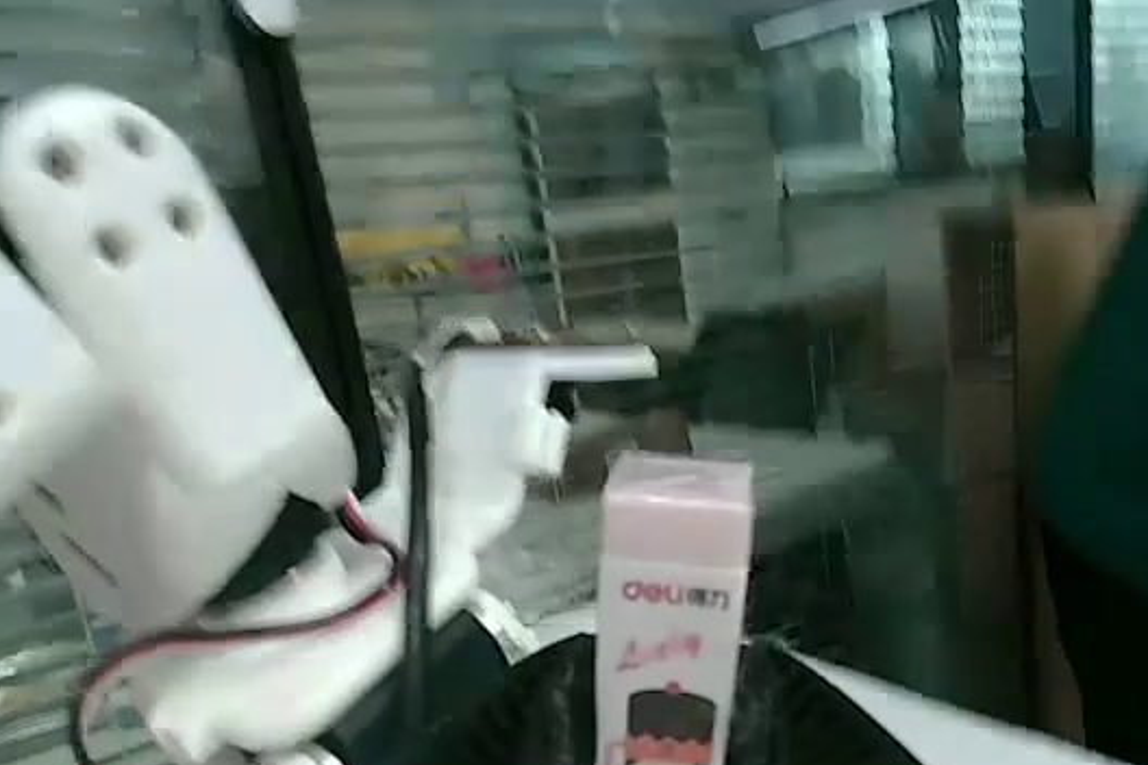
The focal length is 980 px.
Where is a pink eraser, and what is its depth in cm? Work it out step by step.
Position in the image: (694, 648)
Edges: (596, 690), (730, 704)
Apparent span = sqrt((730 - 596)^2 + (704 - 690)^2) = 135 px
Real span ≈ 1.7 cm
Distance from the camera = focal length * real span / apparent span = 980 * 1.7 / 135 = 12.3 cm
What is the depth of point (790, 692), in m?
0.12
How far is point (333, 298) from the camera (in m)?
0.68
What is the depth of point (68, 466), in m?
0.13
